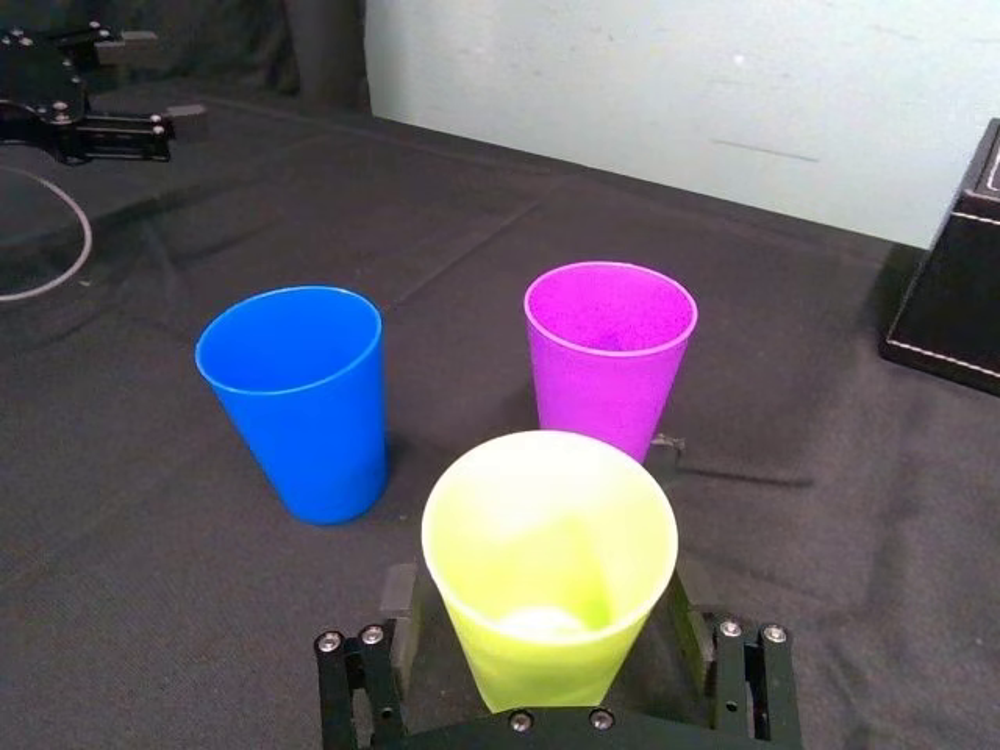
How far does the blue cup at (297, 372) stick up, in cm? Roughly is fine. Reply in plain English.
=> It's 8 centimetres tall.
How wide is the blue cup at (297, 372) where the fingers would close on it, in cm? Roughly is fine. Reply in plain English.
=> Approximately 6 centimetres.
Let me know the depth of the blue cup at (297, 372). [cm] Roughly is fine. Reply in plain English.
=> Approximately 26 centimetres.
